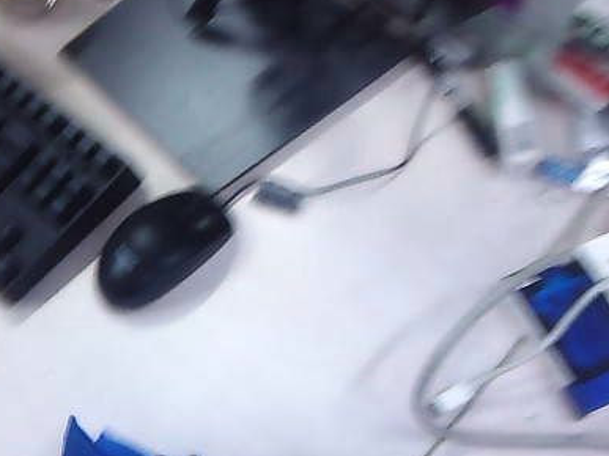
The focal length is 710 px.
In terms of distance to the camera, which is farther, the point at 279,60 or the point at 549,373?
the point at 279,60

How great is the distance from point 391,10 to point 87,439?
40.8 cm

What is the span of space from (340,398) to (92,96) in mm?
336

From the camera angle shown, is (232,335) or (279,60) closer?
(232,335)

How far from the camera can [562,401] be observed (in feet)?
1.57

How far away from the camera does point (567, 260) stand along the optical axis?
0.50m

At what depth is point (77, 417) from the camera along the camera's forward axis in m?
0.48

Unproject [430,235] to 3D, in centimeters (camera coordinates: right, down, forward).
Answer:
(9.2, 0.5, 53.8)

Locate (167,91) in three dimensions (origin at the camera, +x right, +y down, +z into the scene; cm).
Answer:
(-11.7, -11.7, 60.1)

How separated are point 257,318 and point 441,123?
0.722 ft

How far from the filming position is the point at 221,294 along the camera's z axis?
521 mm

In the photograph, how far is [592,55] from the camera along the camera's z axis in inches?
21.72

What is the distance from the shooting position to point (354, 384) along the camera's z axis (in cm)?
48.7

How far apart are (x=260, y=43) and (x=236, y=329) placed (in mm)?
261

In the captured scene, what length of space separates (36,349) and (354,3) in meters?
0.39

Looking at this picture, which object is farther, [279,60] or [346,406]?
[279,60]

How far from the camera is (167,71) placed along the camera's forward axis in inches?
24.12

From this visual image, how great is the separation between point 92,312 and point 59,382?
0.178 feet

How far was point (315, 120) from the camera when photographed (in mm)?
581

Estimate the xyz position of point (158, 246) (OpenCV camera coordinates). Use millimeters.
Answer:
(-104, 13, 504)

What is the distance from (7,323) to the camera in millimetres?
515
